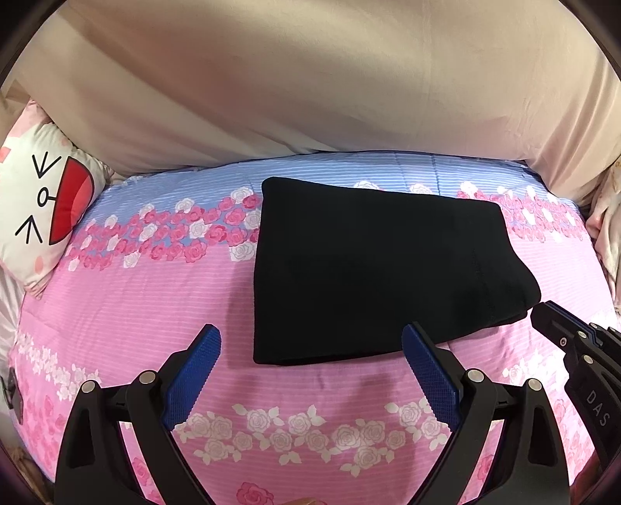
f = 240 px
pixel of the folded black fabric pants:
(373, 272)
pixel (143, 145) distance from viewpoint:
32.1 centimetres
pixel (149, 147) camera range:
32.6 centimetres
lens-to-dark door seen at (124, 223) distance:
not in frame
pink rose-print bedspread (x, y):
(136, 303)
